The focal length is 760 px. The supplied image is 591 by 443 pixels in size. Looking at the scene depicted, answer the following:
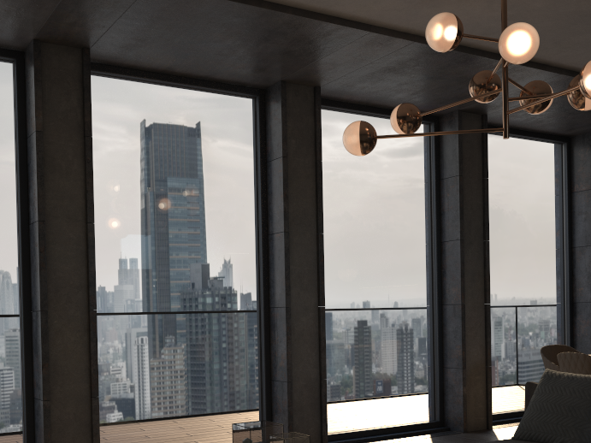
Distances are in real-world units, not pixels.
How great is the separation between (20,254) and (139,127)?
1327 millimetres

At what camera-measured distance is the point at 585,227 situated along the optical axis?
8.18 m

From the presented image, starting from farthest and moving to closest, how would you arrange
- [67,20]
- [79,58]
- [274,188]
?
[274,188] → [79,58] → [67,20]

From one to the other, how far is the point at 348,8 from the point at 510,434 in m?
4.07

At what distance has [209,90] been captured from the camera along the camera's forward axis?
6202 mm

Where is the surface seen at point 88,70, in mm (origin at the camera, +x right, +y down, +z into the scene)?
(-1425, -1025, 5381)

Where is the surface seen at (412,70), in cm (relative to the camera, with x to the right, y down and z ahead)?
(90, -115, 606)

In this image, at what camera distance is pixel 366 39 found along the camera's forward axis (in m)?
5.38

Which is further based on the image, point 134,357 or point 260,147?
point 260,147

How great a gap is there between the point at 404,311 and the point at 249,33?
3043 millimetres

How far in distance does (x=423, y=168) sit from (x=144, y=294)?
3.05 meters

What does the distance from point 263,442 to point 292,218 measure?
2.69 metres

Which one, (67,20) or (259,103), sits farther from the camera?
(259,103)

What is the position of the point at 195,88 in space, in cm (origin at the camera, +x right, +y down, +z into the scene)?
(-79, -103, 614)

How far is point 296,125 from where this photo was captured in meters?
6.28

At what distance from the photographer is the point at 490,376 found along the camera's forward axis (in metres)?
7.11

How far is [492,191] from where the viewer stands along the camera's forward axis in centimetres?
778

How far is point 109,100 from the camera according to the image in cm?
574

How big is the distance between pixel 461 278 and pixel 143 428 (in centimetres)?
325

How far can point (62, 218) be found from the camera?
518cm

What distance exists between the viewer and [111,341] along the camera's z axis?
5.52 meters

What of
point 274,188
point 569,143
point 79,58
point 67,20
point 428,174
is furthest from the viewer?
point 569,143

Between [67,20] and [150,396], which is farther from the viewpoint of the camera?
[150,396]
